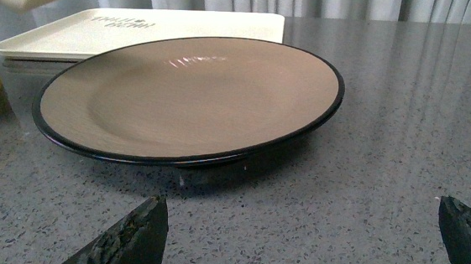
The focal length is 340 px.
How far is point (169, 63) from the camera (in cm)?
32.5
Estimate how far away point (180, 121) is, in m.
0.26
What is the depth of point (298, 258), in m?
0.17
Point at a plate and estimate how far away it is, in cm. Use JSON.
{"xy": [193, 97], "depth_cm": 29.4}
